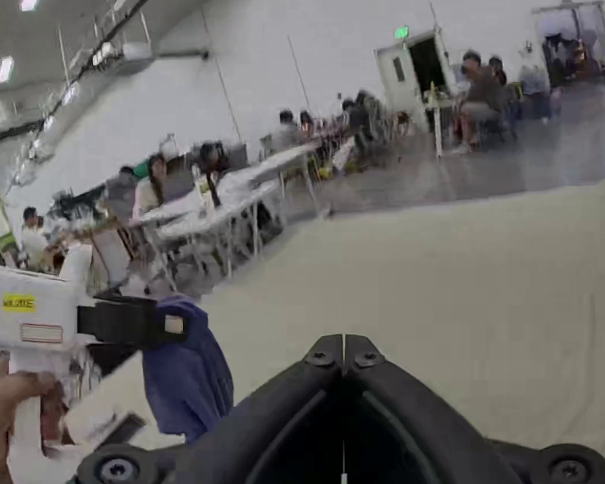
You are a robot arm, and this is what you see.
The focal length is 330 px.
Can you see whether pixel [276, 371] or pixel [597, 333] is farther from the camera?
Pixel [276, 371]
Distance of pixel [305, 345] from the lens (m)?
0.84 m
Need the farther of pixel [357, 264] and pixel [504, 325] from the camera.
Pixel [357, 264]
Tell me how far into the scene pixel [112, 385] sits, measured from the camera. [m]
0.89 m
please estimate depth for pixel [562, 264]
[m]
0.68 m
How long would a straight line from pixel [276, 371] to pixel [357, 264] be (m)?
0.53 m
